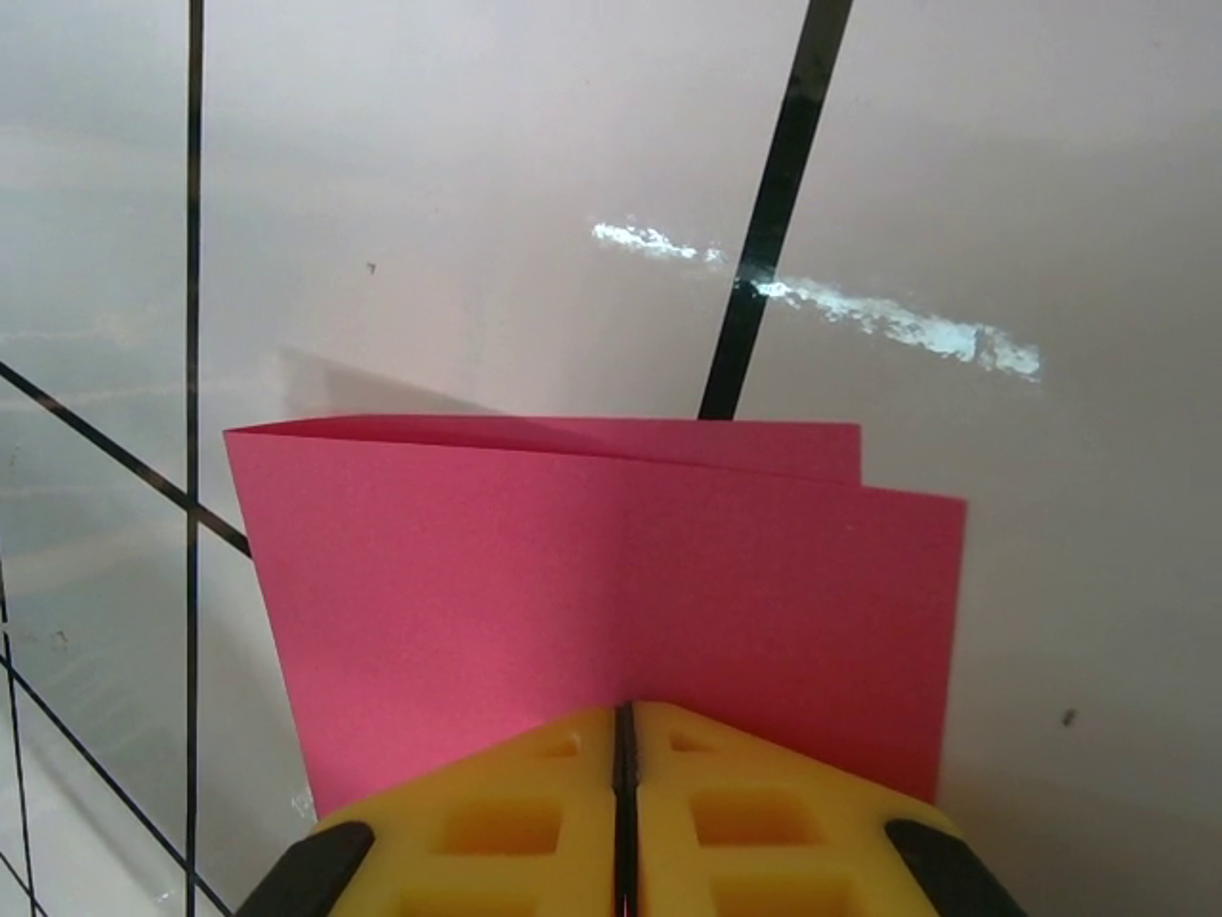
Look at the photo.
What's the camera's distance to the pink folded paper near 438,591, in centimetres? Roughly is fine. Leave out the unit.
10

